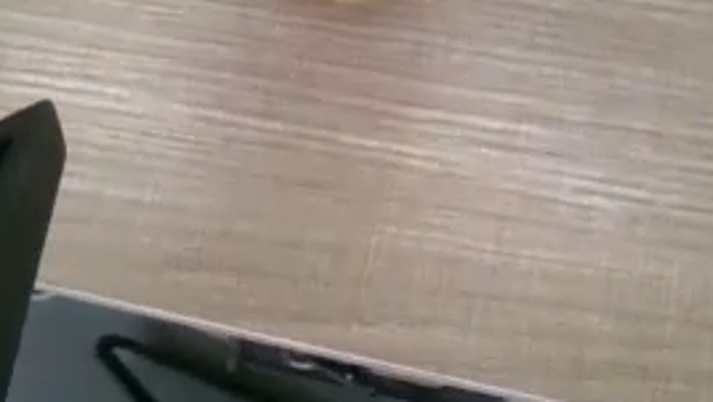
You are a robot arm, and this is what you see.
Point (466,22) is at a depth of 275 mm.
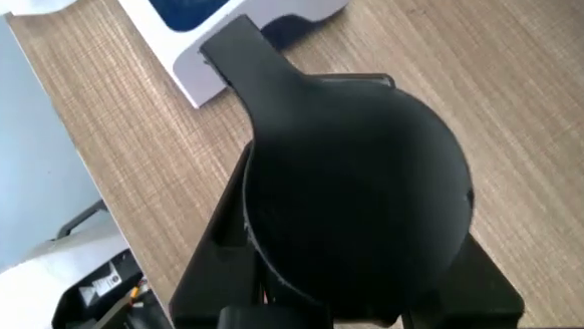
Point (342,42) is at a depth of 184 mm.
